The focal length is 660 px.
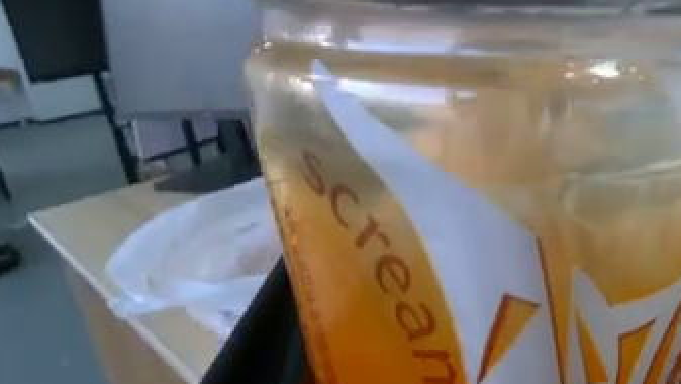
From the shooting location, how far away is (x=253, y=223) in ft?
2.515

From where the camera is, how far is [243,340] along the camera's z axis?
96 millimetres

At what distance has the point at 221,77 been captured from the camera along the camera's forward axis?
1.148 meters

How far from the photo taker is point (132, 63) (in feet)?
4.201

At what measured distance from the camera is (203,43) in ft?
3.841
